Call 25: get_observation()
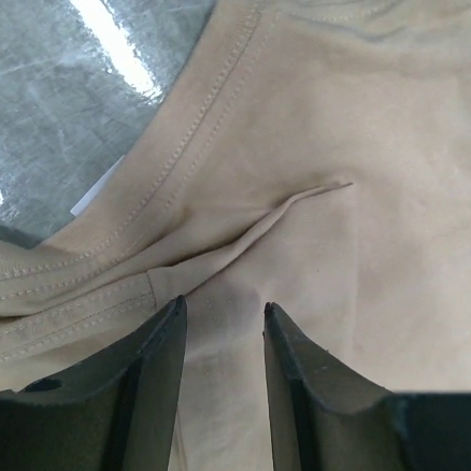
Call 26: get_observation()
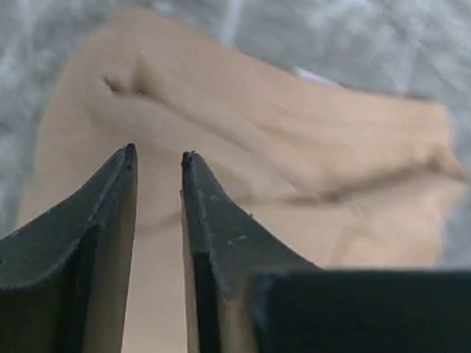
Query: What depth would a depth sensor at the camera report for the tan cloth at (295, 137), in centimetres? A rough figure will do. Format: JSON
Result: {"answer_cm": 27}
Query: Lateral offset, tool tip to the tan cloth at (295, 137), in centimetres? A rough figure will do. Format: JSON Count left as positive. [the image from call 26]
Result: {"left_cm": -6}
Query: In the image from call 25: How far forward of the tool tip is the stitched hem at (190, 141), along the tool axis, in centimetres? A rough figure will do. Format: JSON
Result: {"answer_cm": 6}
